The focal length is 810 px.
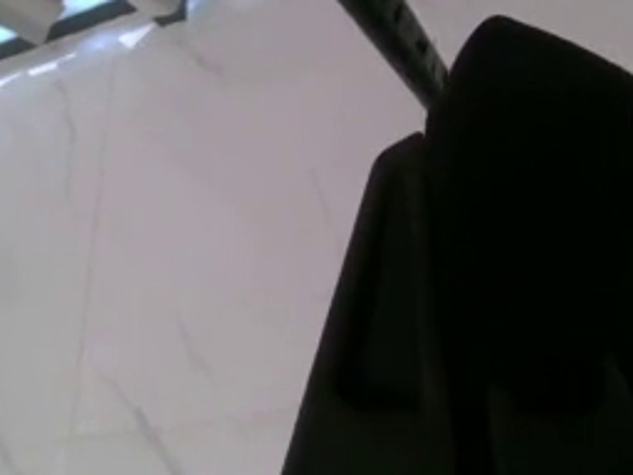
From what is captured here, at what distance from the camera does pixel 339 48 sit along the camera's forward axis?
145.5cm

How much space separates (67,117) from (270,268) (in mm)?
668

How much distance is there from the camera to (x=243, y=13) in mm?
1595

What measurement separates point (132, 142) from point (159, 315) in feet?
1.274

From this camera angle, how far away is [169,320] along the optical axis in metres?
1.429

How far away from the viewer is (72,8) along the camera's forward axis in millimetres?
1740

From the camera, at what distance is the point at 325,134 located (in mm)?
1403

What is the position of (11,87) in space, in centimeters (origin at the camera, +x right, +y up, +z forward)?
(-70.2, 34.8, 186.2)

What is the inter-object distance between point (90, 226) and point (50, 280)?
13.0cm

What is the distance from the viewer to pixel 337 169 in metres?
1.368

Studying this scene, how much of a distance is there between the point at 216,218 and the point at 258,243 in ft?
0.361

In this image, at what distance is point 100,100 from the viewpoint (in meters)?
1.706

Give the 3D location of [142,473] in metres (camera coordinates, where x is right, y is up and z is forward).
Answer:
(-0.280, -0.382, 1.343)

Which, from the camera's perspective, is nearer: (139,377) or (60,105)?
(139,377)

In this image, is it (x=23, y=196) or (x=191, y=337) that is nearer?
(x=191, y=337)

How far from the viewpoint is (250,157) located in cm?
146.7

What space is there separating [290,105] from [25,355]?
693 millimetres

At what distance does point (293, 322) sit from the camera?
130.7 centimetres

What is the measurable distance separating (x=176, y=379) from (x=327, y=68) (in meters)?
0.611

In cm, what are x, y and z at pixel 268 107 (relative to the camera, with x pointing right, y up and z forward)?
(-8.7, 24.3, 148.6)

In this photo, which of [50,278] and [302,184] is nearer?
[302,184]
